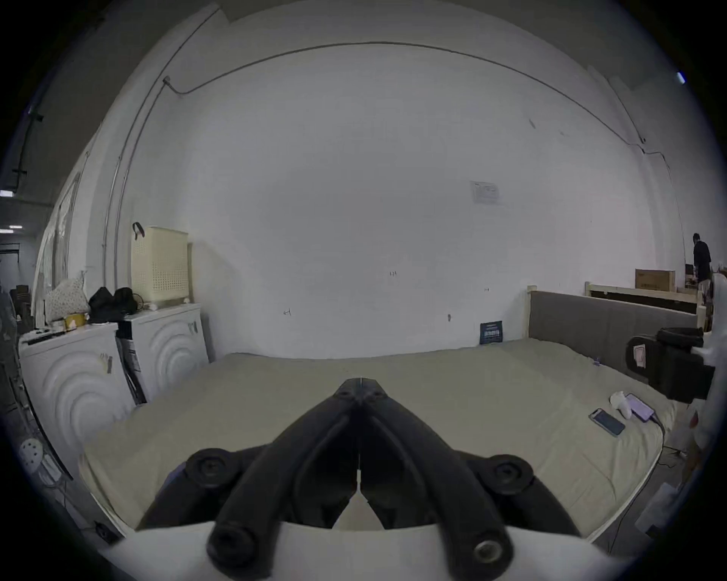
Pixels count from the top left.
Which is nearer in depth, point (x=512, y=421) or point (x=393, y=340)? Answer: point (x=512, y=421)
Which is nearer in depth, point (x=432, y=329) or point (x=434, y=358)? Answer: point (x=434, y=358)
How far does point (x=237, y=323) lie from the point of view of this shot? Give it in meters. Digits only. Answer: 1.24
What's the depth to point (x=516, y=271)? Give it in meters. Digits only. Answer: 1.22
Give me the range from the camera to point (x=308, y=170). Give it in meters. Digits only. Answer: 1.17
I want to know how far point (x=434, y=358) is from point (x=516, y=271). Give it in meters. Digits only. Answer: 0.83
